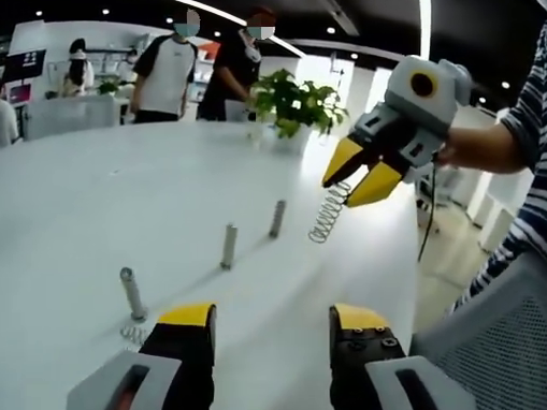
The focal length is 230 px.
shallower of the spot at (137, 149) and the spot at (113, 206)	the spot at (113, 206)
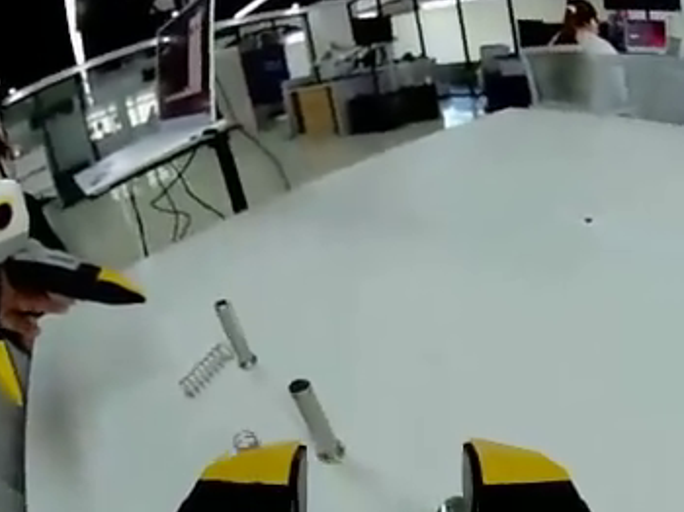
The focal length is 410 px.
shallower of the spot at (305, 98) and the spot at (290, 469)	the spot at (290, 469)
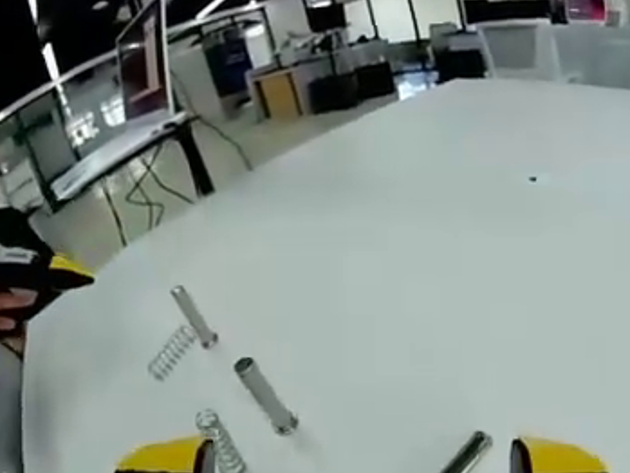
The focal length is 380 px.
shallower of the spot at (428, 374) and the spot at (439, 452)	the spot at (439, 452)
